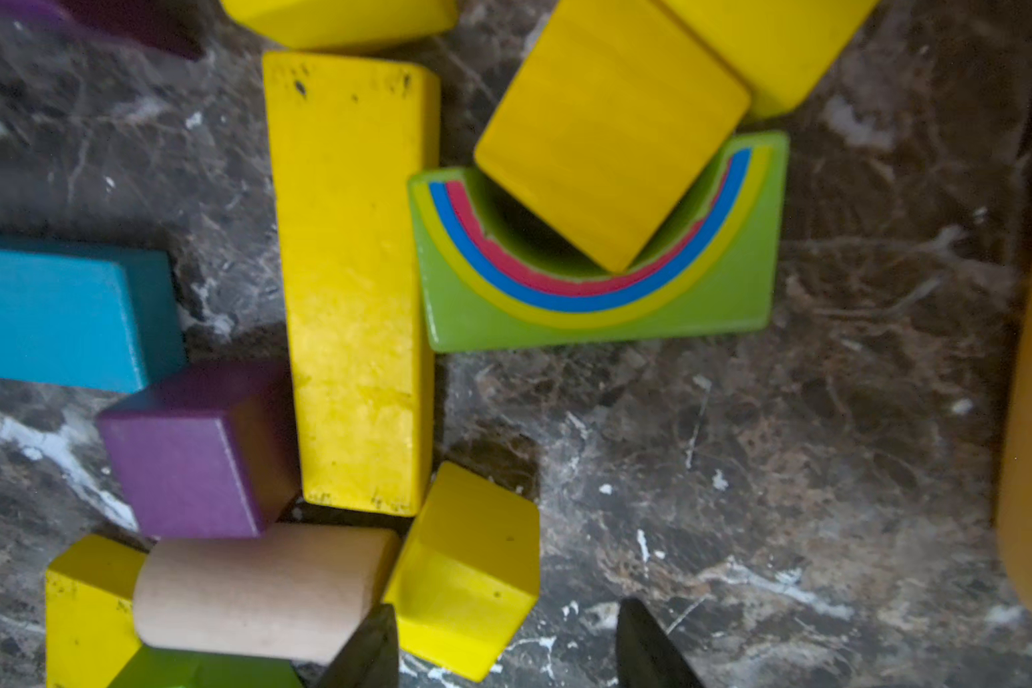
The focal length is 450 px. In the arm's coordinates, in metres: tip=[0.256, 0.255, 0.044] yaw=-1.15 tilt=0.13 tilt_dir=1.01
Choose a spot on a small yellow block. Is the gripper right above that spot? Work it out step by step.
Small yellow block: pixel (461, 591)
Spot straight below the gripper: (509, 609)
Offset right in the image ~ -0.010 m
Offset up in the image ~ 0.004 m
Image right, in the arm's axes = (cos(yaw), sin(yaw)) = (cos(-1.15), sin(-1.15)) = (0.408, -0.913)
Image up, in the arm's axes = (-sin(yaw), cos(yaw)) = (0.913, 0.408)
Move = offset right * image right + offset up * image up = -0.010 * (0.408, -0.913) + 0.004 * (0.913, 0.408) = (0.000, 0.011) m
New position = tip + move = (0.256, 0.255) + (0.000, 0.011) = (0.256, 0.266) m
Distance to move = sqrt(0.000**2 + 0.011**2) = 0.011 m
Lined up (within 0.02 m)? 0.011 < 0.02, so yes
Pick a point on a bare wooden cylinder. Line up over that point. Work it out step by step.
Bare wooden cylinder: pixel (278, 596)
Spot straight below the gripper: (509, 609)
Offset right in the image ~ -0.057 m
Offset up in the image ~ -0.006 m (measured parallel to the ground, though from here the point appears above the landing spot)
Image right, in the arm's axes = (cos(yaw), sin(yaw)) = (cos(-1.15), sin(-1.15)) = (0.408, -0.913)
Image up, in the arm's axes = (-sin(yaw), cos(yaw)) = (0.913, 0.408)
Move = offset right * image right + offset up * image up = -0.057 * (0.408, -0.913) + (-0.006) * (0.913, 0.408) = (-0.029, 0.050) m
New position = tip + move = (0.256, 0.255) + (-0.029, 0.050) = (0.227, 0.305) m
Distance to move = sqrt((-0.029)**2 + 0.050**2) = 0.058 m
Already lined up (within 0.02 m)? 0.058 >= 0.02, so no
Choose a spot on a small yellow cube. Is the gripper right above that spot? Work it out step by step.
Small yellow cube: pixel (350, 12)
Spot straight below the gripper: (509, 609)
Offset right in the image ~ -0.026 m
Offset up in the image ~ 0.105 m
Image right, in the arm's axes = (cos(yaw), sin(yaw)) = (cos(-1.15), sin(-1.15)) = (0.408, -0.913)
Image up, in the arm's axes = (-sin(yaw), cos(yaw)) = (0.913, 0.408)
Move = offset right * image right + offset up * image up = -0.026 * (0.408, -0.913) + 0.105 * (0.913, 0.408) = (0.085, 0.067) m
New position = tip + move = (0.256, 0.255) + (0.085, 0.067) = (0.341, 0.322) m
Distance to move = sqrt(0.085**2 + 0.067**2) = 0.108 m
Lined up (within 0.02 m)? 0.108 >= 0.02, so no
